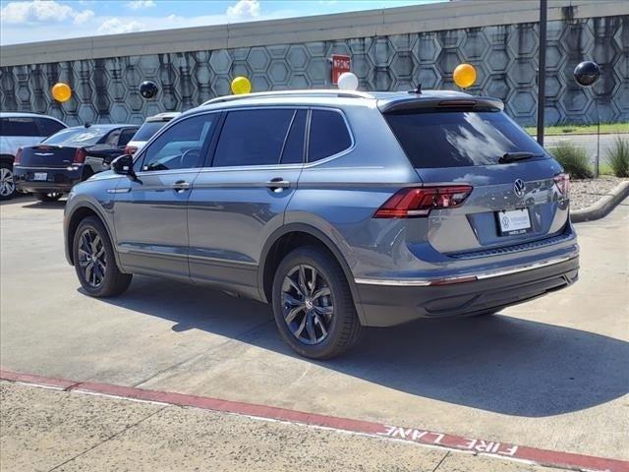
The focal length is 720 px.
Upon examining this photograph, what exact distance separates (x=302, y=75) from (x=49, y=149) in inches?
945

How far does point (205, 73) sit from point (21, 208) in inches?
1005

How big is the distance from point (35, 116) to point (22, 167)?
10.6 ft

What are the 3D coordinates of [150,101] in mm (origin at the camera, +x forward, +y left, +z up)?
(39438, 9005, 7382)

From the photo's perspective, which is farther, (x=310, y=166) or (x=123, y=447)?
(x=310, y=166)

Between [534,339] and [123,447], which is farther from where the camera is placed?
[534,339]

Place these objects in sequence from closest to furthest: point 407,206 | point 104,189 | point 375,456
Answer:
point 375,456 < point 407,206 < point 104,189

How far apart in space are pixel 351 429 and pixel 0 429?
2065 mm

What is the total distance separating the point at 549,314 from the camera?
18.8 feet

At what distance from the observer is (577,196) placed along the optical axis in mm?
10992

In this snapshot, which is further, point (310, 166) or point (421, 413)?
point (310, 166)

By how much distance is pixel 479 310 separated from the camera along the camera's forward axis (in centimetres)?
436

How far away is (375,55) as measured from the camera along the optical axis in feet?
115

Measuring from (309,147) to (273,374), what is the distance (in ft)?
5.09

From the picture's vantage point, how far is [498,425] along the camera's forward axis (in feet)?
12.5

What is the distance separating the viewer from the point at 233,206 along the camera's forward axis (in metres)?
5.26

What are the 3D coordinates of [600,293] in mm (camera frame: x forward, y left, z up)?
(6238, -2494, -500)

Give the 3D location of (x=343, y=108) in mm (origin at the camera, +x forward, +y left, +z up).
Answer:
(4836, -196, 859)

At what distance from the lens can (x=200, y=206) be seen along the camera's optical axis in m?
5.57

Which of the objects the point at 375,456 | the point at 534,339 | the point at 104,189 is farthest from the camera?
the point at 104,189

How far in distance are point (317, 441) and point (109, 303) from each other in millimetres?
3638

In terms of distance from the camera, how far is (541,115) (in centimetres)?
1177

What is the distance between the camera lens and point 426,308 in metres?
4.23
